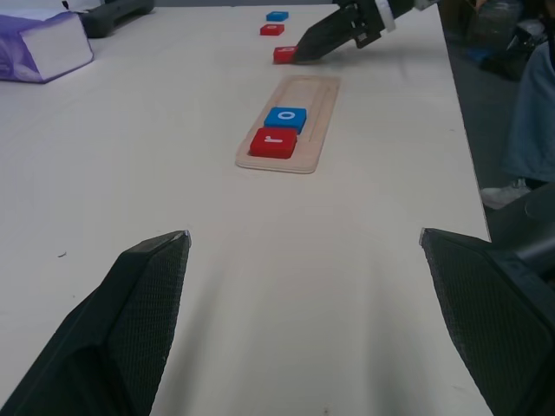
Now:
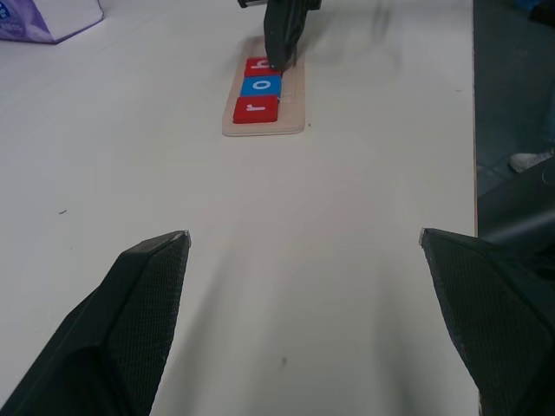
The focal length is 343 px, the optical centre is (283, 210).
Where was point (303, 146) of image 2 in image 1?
[316, 181]
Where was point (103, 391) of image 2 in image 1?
on the gripper
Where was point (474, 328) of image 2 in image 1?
on the gripper
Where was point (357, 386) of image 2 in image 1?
out of view
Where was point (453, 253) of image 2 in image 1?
on the gripper
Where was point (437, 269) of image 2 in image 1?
on the gripper
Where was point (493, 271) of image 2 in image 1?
on the gripper
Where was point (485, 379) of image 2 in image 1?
on the gripper
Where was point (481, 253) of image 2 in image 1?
on the gripper
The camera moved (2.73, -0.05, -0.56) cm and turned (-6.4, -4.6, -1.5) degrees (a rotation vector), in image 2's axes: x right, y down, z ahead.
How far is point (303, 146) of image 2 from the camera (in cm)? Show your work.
In image 1: (316, 181)
Lens distortion: small
Corrected for the turn = (316, 181) rotated by (6.4, 4.6, 1.5) degrees = (346, 143)
Parallax in x = 346 - 303 = 43 px
Pixels from centre = 346 - 283 = 63 px
Depth = (focal length * move right - pixels from centre * move ahead) / parallax = (343 * 2.73 - 63 * (-0.56)) / 43 = (936.39 - (-35.28)) / 43 = 971.67 / 43 = 22.6 cm
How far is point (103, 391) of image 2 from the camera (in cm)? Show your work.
In image 1: it moves with the camera, so can't triangulate
Depth by eye: about 6.0 cm
